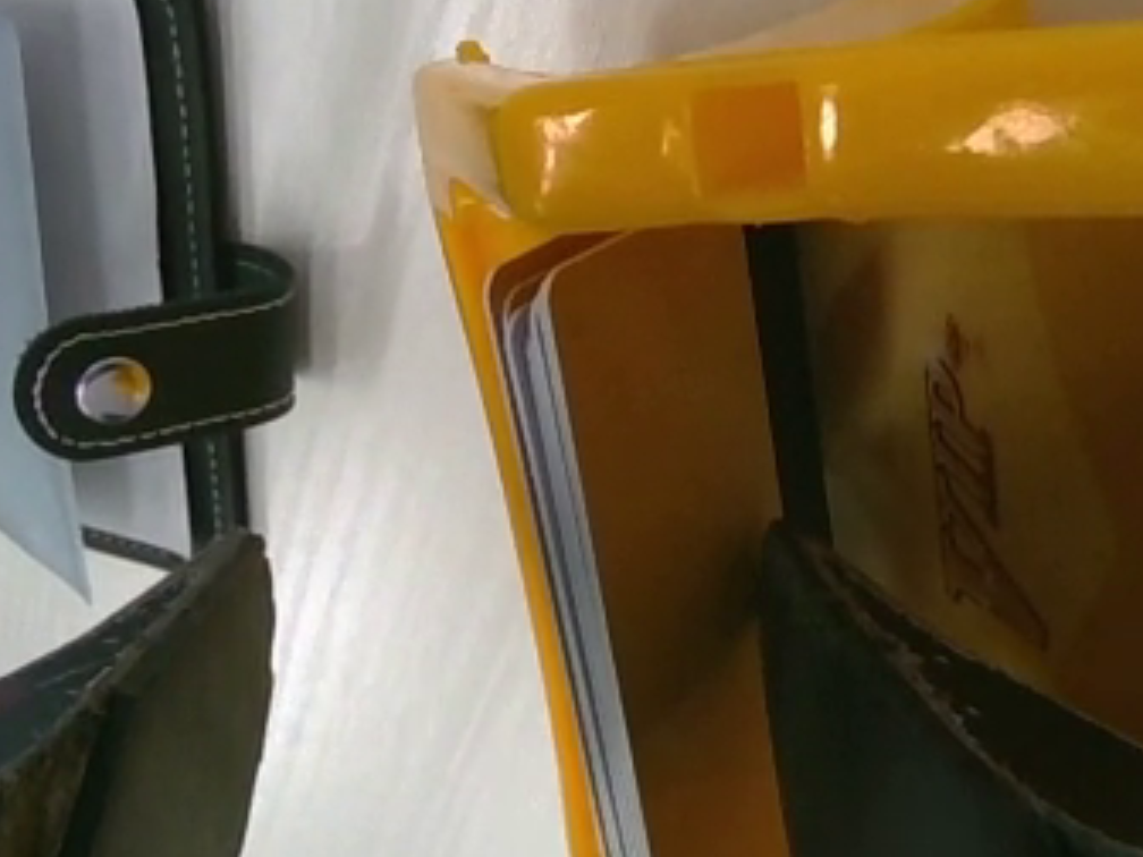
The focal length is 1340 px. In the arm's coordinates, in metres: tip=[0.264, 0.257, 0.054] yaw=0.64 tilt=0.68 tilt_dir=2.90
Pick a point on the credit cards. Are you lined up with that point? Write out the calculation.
Credit cards: pixel (654, 644)
Going straight down, the gripper lands at: (658, 429)
Offset right in the picture ≈ 0.024 m
Offset up in the picture ≈ 0.005 m, ignoring height (the point only appears below the landing spot because of the viewpoint)
Picture right, in the arm's axes = (cos(yaw), sin(yaw)) = (cos(0.64), sin(0.64)) = (0.802, 0.597)
Picture up, in the arm's axes = (-sin(yaw), cos(yaw)) = (-0.597, 0.802)
Move = offset right * picture right + offset up * picture up = 0.024 * (0.802, 0.597) + 0.005 * (-0.597, 0.802) = (0.016, 0.018) m
New position = tip + move = (0.264, 0.257) + (0.016, 0.018) = (0.280, 0.275) m
Length of the move = sqrt(0.016^2 + 0.018^2) = 0.024 m
Lined up (within 0.02 m)? 0.024 >= 0.02, so no
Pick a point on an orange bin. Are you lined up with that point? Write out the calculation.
Orange bin: pixel (1059, 96)
Going straight down, the gripper lands at: (658, 429)
Offset right in the picture ≈ 0.053 m
Offset up in the picture ≈ 0.060 m
Picture right, in the arm's axes = (cos(yaw), sin(yaw)) = (cos(0.64), sin(0.64)) = (0.802, 0.597)
Picture up, in the arm's axes = (-sin(yaw), cos(yaw)) = (-0.597, 0.802)
Move = offset right * picture right + offset up * picture up = 0.053 * (0.802, 0.597) + 0.060 * (-0.597, 0.802) = (0.007, 0.080) m
New position = tip + move = (0.264, 0.257) + (0.007, 0.080) = (0.271, 0.337) m
Length of the move = sqrt(0.007^2 + 0.080^2) = 0.080 m
Lined up (within 0.02 m)? 0.080 >= 0.02, so no
